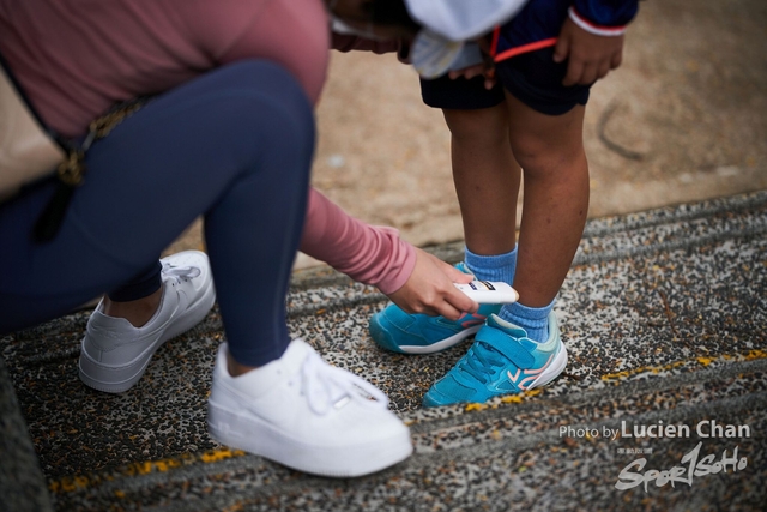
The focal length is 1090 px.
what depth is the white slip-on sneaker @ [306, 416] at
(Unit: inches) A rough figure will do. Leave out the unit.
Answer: 48
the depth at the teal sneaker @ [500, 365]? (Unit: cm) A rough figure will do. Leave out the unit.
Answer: 144
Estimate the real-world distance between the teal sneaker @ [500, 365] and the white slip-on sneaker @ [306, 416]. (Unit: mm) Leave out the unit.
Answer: 337
